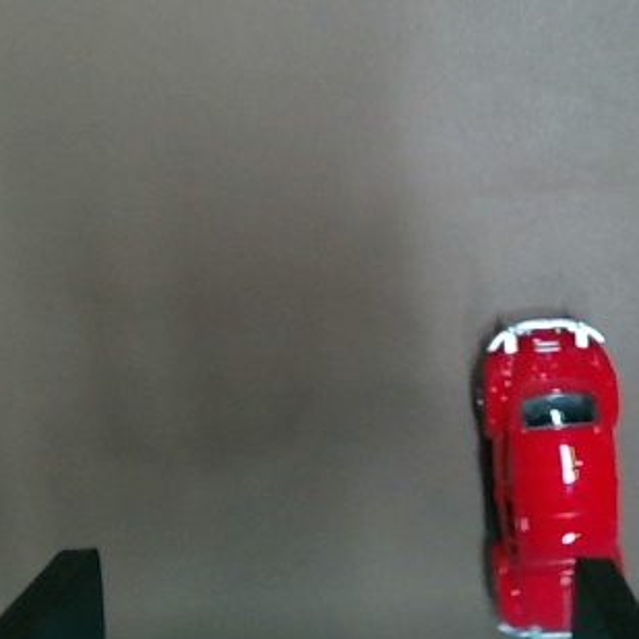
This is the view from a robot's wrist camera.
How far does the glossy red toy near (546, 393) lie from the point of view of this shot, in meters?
Approx. 0.257 meters
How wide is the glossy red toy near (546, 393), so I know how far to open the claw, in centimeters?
Approx. 4.0 centimeters
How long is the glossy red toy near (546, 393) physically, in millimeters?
Approx. 106 millimeters
